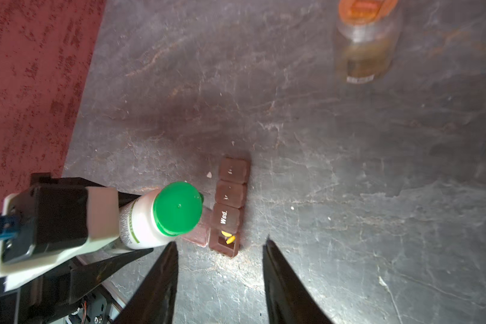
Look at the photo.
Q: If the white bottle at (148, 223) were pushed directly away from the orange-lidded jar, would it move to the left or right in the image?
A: Left.
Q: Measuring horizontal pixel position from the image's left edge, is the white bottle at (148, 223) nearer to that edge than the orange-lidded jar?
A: Yes.
